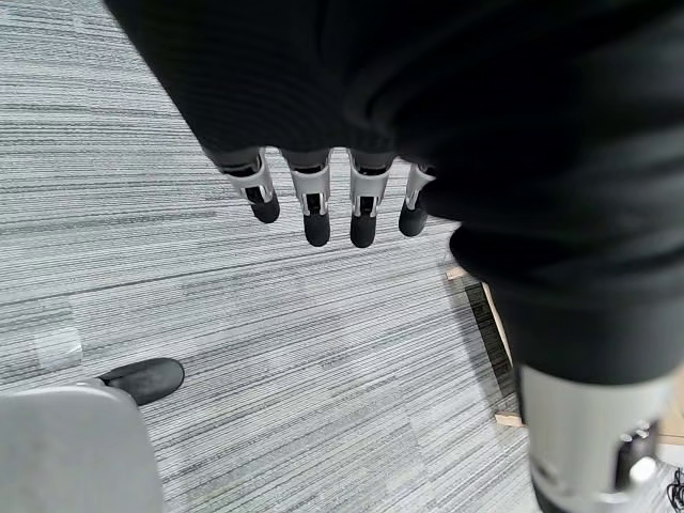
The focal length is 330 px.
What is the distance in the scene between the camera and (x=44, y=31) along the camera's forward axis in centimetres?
49.1

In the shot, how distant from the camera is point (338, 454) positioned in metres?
0.599

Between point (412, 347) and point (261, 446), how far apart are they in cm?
34.6

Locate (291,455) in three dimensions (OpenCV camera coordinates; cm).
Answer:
(-9.9, 30.4, 56.3)

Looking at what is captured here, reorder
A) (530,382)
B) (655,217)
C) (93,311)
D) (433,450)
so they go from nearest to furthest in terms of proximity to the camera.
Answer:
(655,217) < (530,382) < (93,311) < (433,450)

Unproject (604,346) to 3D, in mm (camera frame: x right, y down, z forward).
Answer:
(42, 12, 55)

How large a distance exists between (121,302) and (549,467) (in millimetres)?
567

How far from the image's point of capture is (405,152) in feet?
0.222

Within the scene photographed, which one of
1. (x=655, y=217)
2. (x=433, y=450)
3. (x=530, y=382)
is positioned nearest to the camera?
(x=655, y=217)

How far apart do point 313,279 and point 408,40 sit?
58.8 cm

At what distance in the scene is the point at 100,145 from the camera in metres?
0.509

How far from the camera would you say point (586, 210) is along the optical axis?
4.8 cm

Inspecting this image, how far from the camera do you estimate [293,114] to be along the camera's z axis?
7.5cm

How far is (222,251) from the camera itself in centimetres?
56.2

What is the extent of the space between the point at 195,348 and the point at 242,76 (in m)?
0.533

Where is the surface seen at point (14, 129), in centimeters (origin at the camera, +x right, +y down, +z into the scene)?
(-47.3, -20.5, 46.5)

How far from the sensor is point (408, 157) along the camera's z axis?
0.228 feet

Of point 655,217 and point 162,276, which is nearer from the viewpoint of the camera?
point 655,217

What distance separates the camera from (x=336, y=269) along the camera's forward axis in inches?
25.79

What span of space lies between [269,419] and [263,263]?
0.864 feet

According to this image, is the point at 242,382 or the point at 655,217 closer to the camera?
the point at 655,217

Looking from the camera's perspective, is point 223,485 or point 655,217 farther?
point 223,485

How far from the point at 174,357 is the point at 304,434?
0.249 m
